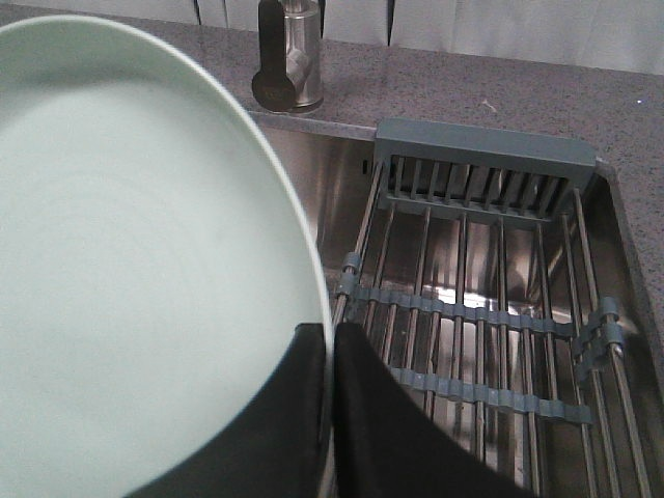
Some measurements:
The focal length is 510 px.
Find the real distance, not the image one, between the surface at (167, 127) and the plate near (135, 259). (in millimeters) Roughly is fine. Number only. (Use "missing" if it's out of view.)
41
